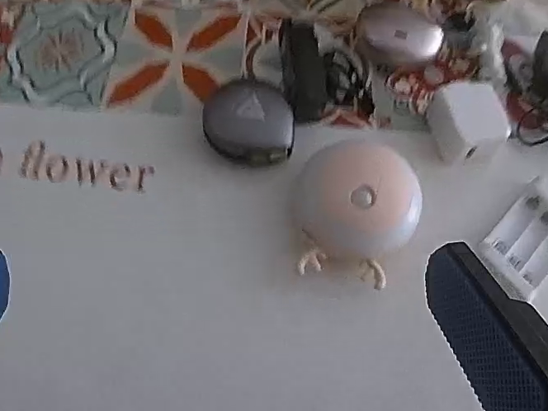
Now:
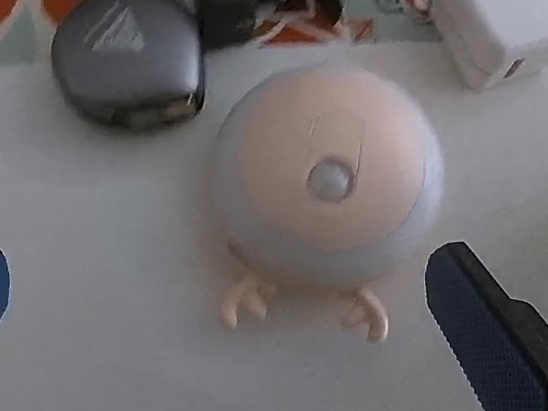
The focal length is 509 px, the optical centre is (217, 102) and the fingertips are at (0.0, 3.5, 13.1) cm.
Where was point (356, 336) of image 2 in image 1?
[368, 285]
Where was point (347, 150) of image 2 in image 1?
[373, 184]
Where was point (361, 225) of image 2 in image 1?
[376, 225]
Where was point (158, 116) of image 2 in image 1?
[265, 158]
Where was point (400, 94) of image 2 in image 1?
[403, 161]
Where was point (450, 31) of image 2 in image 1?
[436, 128]
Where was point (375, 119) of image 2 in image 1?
[389, 172]
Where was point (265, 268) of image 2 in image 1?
[323, 243]
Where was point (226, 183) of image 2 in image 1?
[304, 198]
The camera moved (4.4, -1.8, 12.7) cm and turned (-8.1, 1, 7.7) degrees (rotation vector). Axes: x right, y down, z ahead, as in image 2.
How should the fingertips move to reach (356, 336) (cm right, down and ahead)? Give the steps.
Same point in image 1: (368, 285)
Lens distortion: significant, but it mostly cancels in the depth
Corrected for the turn = (368, 285) rotated by (8.1, -1, -7.7) degrees = (371, 187)
Parallax in y = 187 - 336 = -149 px
Pixels from centre = 187 - 102 = 85 px
Depth = (focal length · move down - pixels from centre · move ahead) / parallax = (509 · (-1.8) - 85 · 12.7) / (-149) = (-916.2 - 1079.5) / (-149) = -1995.7 / (-149) = 13.4 cm
Right of the camera ≈ 4.1 cm
Down from the camera ≈ 6.9 cm
Offset = (right, down, depth) - fingertips = (4.1, 6.9, 13.4) - (0.0, 3.5, 13.1) = (4.1, 3.4, 0.3) cm
Between the fingers? no
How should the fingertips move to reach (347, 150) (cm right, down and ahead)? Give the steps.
Same point in image 1: (373, 184)
Lens distortion: small
Corrected for the turn = (373, 184) rotated by (8.1, -1, -7.7) degrees = (367, 91)
Parallax in y = 91 - 150 = -59 px
Pixels from centre = 91 - 102 = -11 px
Depth = (focal length · move down - pixels from centre · move ahead) / parallax = (509 · (-1.8) - (-11) · 12.7) / (-59) = (-916.2 - (-139.7)) / (-59) = -776.5 / (-59) = 13.2 cm
Right of the camera = (x - centre x) · depth / focal length = (347 - 217) · 13.2 / 509 = 3.4 cm
Down from the camera = (y - centre y) · depth / focal length = (150 - 102) · 13.2 / 509 = 1.2 cm
Offset = (right, down, depth) - fingertips = (3.4, 1.2, 13.2) - (0.0, 3.5, 13.1) = (3.4, -2.3, 0.1) cm
Between the fingers? no
